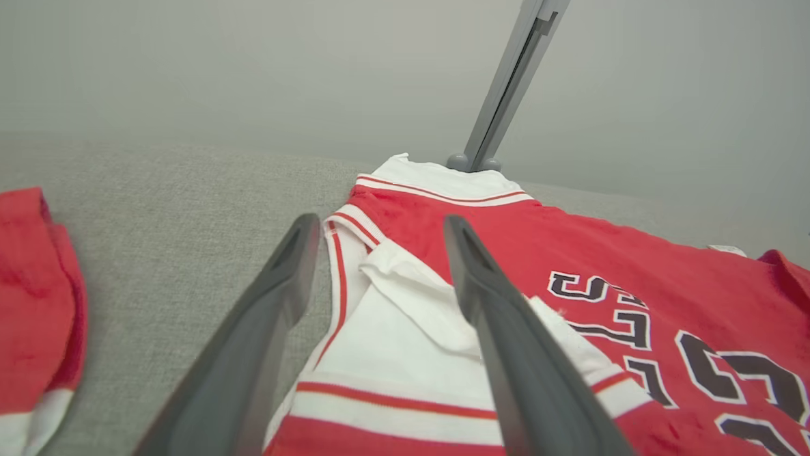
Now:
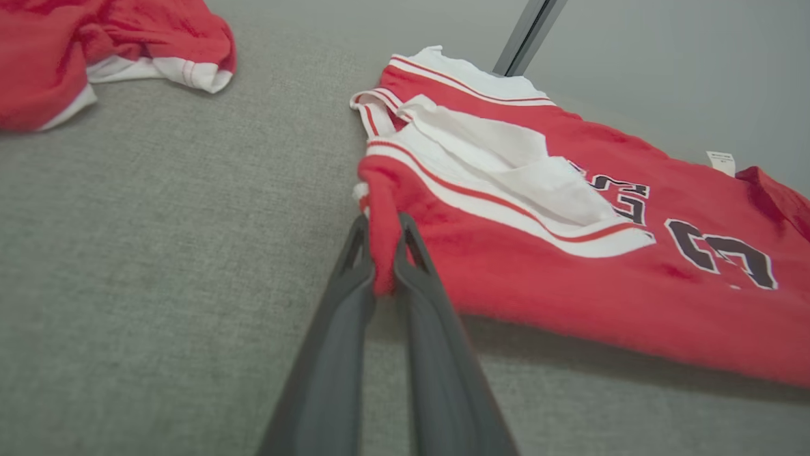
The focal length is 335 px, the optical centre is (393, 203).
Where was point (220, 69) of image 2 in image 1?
[52, 389]
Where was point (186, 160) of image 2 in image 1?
out of view
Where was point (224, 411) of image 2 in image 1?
out of view
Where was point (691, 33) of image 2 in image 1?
[668, 82]
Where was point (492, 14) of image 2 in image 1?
[455, 89]
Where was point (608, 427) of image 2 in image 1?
out of view
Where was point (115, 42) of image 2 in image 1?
out of view
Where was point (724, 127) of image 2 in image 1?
[712, 166]
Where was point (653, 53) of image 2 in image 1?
[631, 106]
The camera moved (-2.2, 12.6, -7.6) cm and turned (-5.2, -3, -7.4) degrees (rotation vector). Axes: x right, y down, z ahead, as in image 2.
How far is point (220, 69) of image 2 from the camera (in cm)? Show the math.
In image 1: (52, 389)
Lens distortion: too large to triangulate
Depth by eye: about 20.5 cm
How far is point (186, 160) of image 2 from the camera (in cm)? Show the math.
In image 1: out of view, so can't triangulate
Depth by eye: about 16.2 cm
